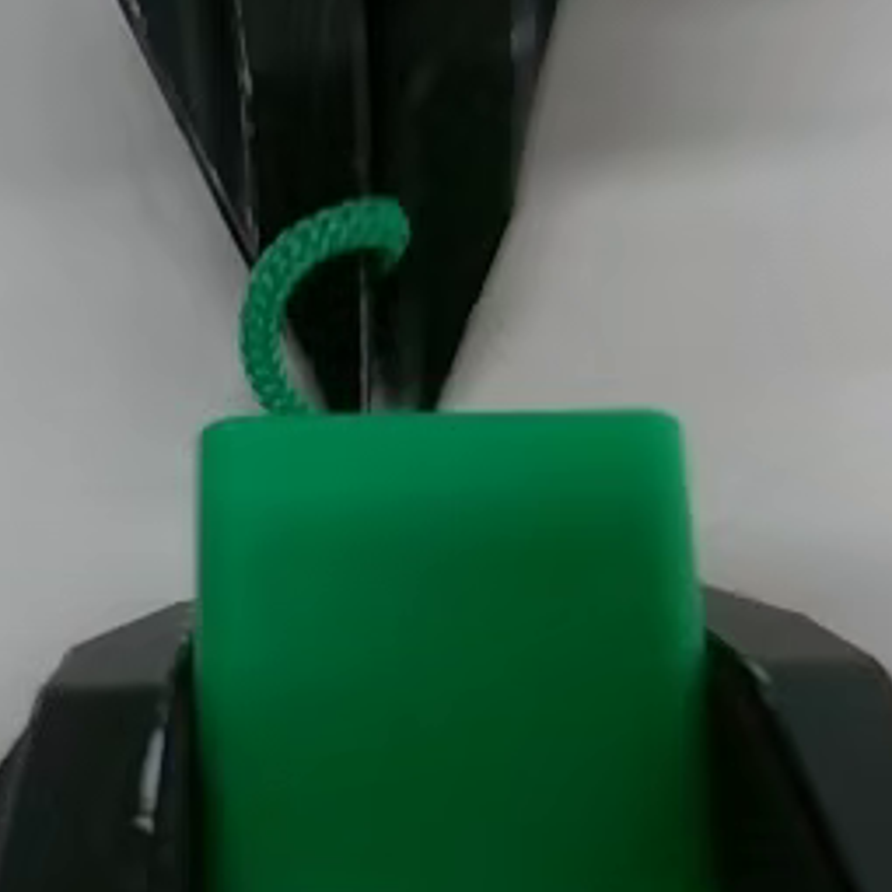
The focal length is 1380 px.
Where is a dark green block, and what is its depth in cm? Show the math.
Pixel: (456, 718)
Edge pixels: (197, 674), (700, 663)
Span in pixels = sqrt((700 - 197)**2 + (674 - 663)**2) = 503 px
Real span ~ 2.8 cm
Depth = focal length * real span / span in pixels = 1380 * 2.8 / 503 = 7.7 cm
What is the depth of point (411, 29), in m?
0.089
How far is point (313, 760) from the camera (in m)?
0.076
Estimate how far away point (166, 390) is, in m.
0.104
